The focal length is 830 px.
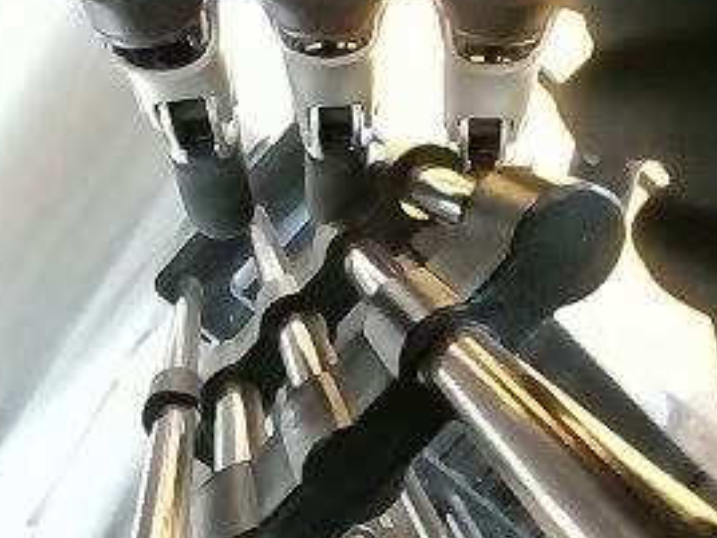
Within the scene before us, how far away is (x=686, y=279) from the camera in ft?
0.194

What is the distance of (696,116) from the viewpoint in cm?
5.4

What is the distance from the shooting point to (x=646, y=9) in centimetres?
5.4

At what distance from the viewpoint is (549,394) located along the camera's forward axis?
0.251ft
